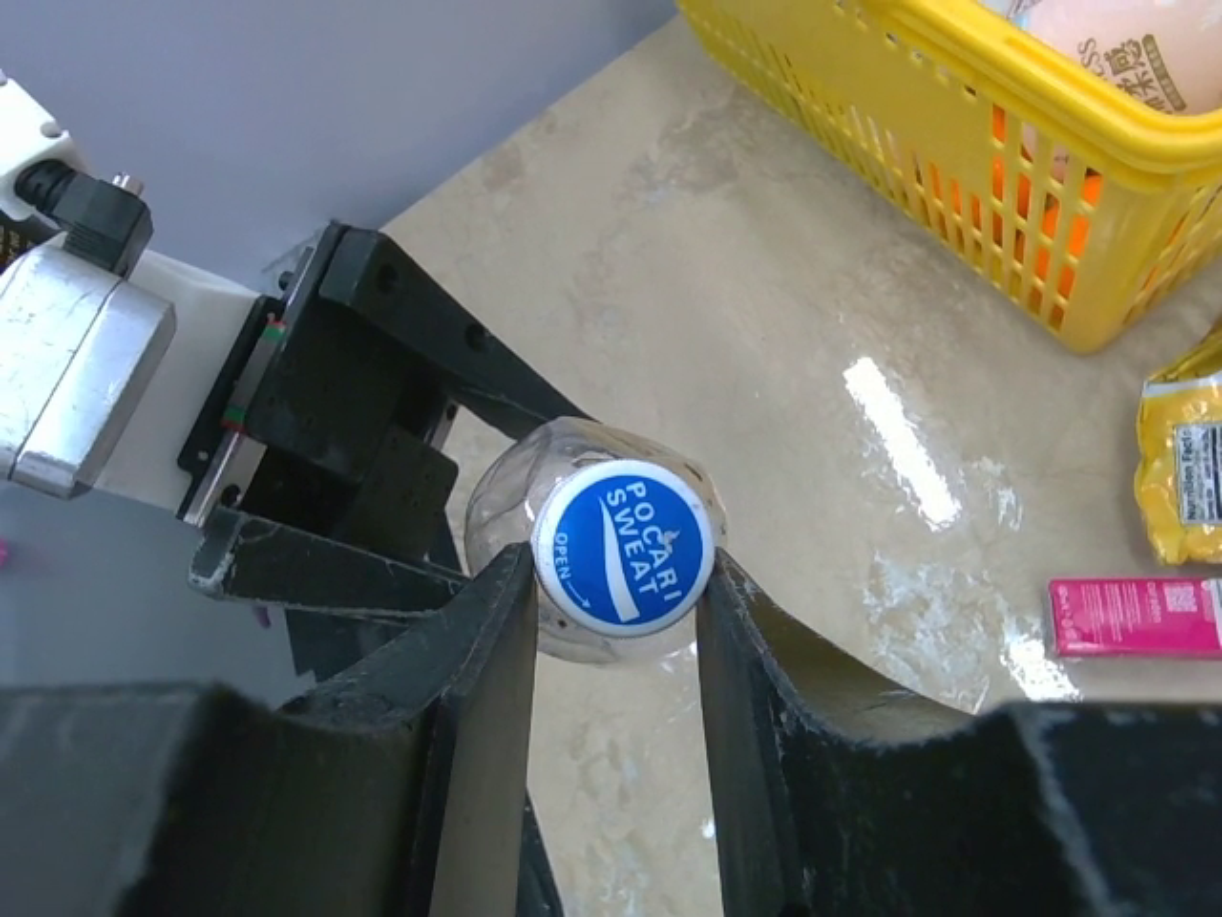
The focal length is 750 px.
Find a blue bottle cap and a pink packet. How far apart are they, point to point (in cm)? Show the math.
Blue bottle cap: pixel (621, 539), depth ≈ 12.6 cm
Pink packet: pixel (1100, 616), depth ≈ 36.0 cm
Offset across the image ≈ 23.8 cm
Depth offset = 36.0 - 12.6 = 23.4 cm
Total distance = √(offset across the image² + depth offset²) = √(23.8² + 23.4²) = 33.4 cm
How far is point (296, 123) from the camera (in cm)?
62.8
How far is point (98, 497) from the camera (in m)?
0.755
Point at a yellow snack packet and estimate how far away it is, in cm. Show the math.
Pixel: (1177, 486)
Opposite edges: (1178, 362), (1178, 562)
Apparent size = 562 - 362 = 200 px
Actual size ≈ 10.1 cm
Distance from the camera = focal length × actual size / apparent size = 750 × 10.1 / 200 = 37.9 cm
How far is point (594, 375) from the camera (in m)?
0.561
